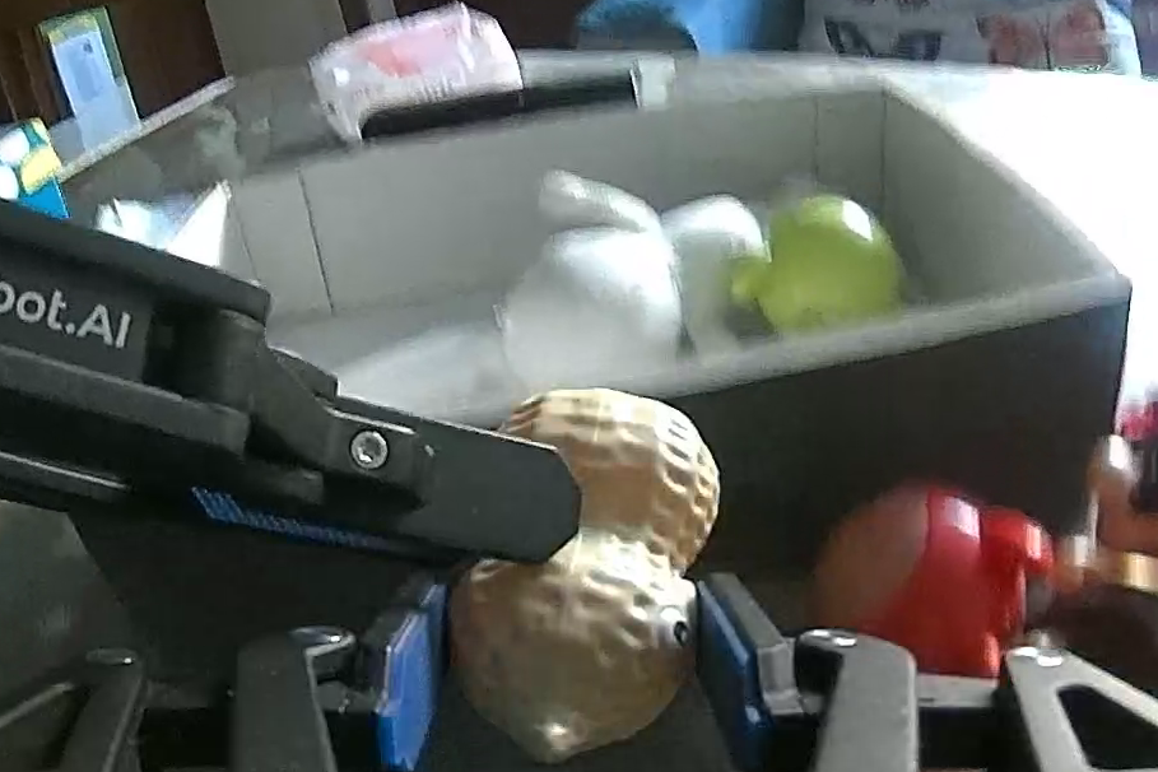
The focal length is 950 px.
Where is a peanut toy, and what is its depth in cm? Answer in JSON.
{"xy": [575, 649], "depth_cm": 12.2}
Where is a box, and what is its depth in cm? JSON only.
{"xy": [986, 389], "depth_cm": 21.4}
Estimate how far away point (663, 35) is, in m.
1.311
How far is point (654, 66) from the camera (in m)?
0.650
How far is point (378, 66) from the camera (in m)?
0.565
